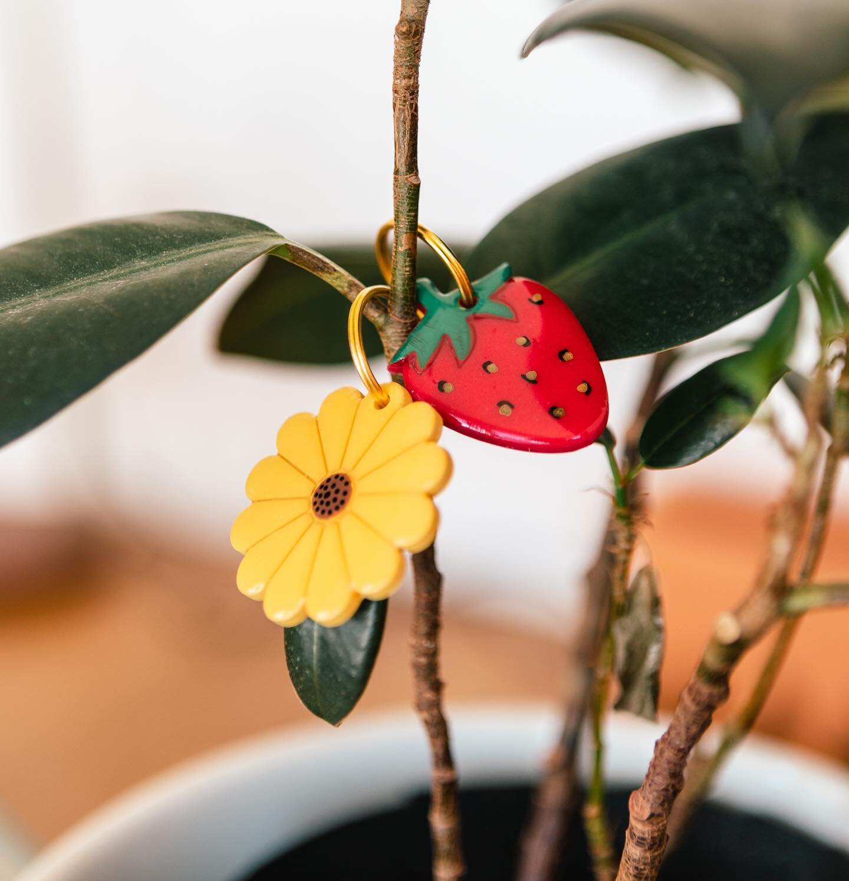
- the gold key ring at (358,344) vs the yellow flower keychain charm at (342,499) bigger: the yellow flower keychain charm
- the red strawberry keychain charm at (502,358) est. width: 26 mm
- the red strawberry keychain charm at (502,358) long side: 44 mm
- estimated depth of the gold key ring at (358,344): 201 mm
